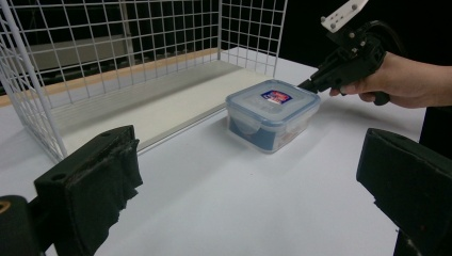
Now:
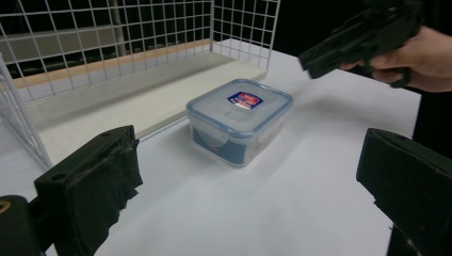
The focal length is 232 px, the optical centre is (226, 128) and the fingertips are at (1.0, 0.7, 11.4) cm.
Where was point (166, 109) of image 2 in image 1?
[178, 115]
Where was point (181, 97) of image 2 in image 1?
[192, 104]
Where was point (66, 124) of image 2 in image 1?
[83, 130]
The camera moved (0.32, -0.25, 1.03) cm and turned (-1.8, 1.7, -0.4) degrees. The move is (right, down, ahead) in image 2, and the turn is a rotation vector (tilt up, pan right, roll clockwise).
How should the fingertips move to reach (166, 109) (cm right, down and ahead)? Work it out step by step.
In image 1: (178, 115)
Lens distortion: small
Without the rotation = (178, 115) rotated by (1.8, -1.7, 0.4) degrees = (171, 107)
Parallax in x = 171 − 166 = 5 px, too small to triangulate
Depth ≈ 32.2 cm
Right of the camera = (x − centre x) × depth ÷ focal length = (166 − 226) × 32.2 ÷ 232 = -8.3 cm
Down from the camera = (y − centre y) × depth ÷ focal length = (109 − 128) × 32.2 ÷ 232 = -2.6 cm
Offset = (right, down, depth) − fingertips = (-8.3, -2.6, 32.2) − (1.0, 0.7, 11.4) = (-9.3, -3.3, 20.8) cm
Between the fingers? no
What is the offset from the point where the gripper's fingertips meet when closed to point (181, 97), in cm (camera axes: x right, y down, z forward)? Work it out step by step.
In image 1: (192, 104)
Lens distortion: small
Without the rotation = (192, 104) rotated by (1.8, -1.7, 0.4) degrees = (185, 96)
Parallax in x = 185 − 181 = 4 px, too small to triangulate
Depth ≈ 35.2 cm
Right of the camera = (x − centre x) × depth ÷ focal length = (181 − 226) × 35.2 ÷ 232 = -6.8 cm
Down from the camera = (y − centre y) × depth ÷ focal length = (97 − 128) × 35.2 ÷ 232 = -4.7 cm
Offset = (right, down, depth) − fingertips = (-6.8, -4.7, 35.2) − (1.0, 0.7, 11.4) = (-7.8, -5.4, 23.8) cm
Between the fingers? no
